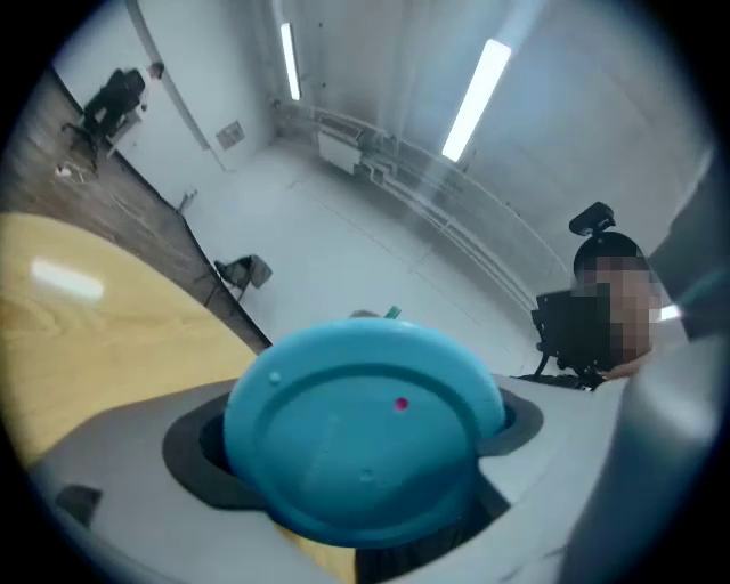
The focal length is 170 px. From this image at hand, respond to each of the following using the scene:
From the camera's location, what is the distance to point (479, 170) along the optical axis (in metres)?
2.260

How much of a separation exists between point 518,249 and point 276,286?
465.0cm

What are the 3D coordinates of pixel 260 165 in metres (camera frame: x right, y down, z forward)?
(-2.865, -3.423, 3.698)

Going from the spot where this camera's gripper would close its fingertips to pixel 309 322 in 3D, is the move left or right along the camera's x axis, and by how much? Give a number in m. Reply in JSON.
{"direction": "left", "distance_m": 0.913}

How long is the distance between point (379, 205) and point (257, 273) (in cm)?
272.1

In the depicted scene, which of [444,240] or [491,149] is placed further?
[444,240]

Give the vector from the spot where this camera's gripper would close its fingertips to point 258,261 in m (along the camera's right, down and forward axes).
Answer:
(-1.569, -0.469, 2.165)

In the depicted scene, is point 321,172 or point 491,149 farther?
point 321,172

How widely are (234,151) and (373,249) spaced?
4844 mm

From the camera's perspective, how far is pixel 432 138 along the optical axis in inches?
90.63

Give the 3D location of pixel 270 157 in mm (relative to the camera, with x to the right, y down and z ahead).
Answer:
(-2659, -3750, 3806)

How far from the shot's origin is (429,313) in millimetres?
2860

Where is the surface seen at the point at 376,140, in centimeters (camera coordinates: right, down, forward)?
(24.8, -305.2, 286.0)

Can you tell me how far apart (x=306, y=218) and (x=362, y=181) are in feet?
5.263

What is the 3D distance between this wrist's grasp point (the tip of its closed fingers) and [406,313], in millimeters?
2846

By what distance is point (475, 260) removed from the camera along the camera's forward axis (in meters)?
3.067

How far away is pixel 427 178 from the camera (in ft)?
9.669

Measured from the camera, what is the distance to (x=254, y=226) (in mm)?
3162

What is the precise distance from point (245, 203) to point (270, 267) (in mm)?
1960

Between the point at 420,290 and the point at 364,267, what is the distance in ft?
3.535

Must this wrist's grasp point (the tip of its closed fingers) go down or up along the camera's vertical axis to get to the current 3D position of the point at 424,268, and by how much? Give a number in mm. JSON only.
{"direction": "up", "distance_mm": 454}

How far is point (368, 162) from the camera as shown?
9.798 ft

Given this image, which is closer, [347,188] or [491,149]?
[491,149]

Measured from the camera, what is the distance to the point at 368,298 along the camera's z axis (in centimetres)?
289.4

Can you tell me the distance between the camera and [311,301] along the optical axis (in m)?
2.820
